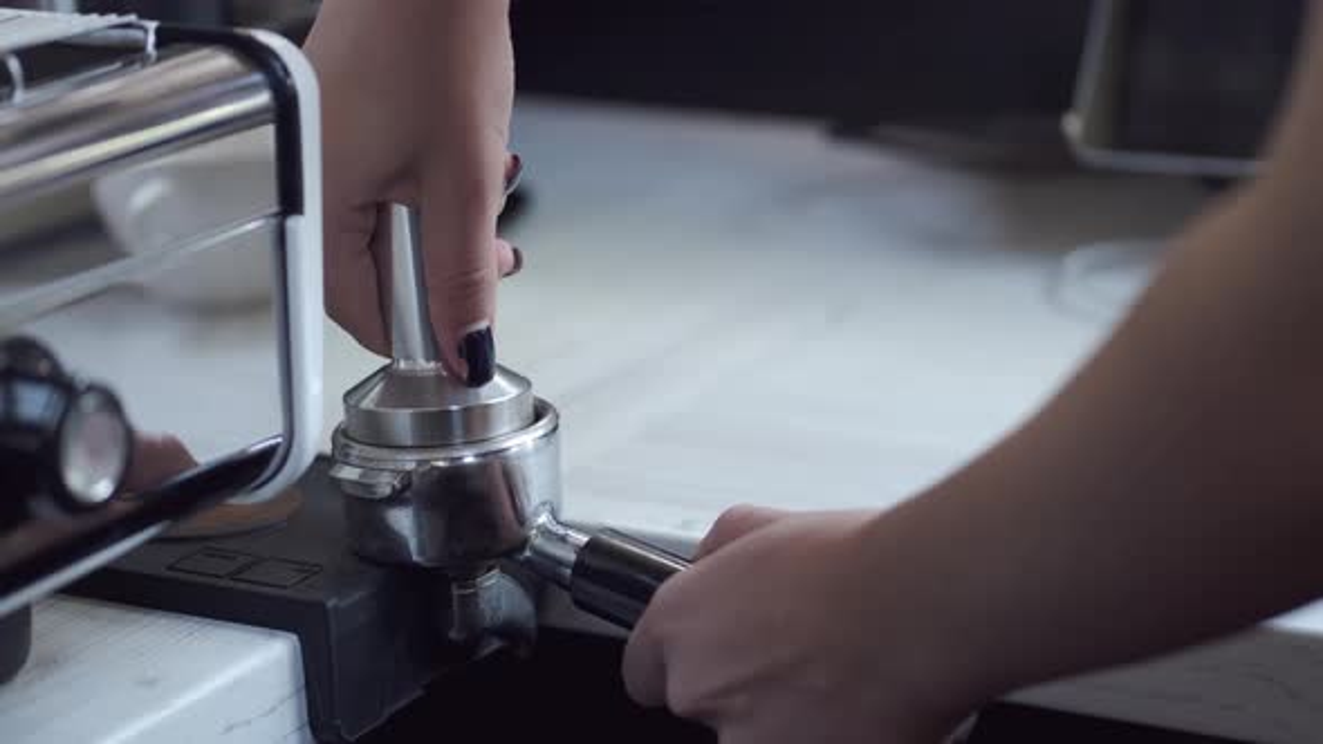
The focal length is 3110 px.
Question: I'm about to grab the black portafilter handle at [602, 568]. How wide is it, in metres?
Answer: 0.025 metres

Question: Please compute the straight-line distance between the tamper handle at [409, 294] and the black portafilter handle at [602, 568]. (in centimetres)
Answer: 10.7 centimetres

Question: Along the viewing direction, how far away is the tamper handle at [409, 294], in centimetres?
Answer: 96.0 centimetres

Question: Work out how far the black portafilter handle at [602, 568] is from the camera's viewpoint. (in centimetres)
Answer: 93.0 centimetres

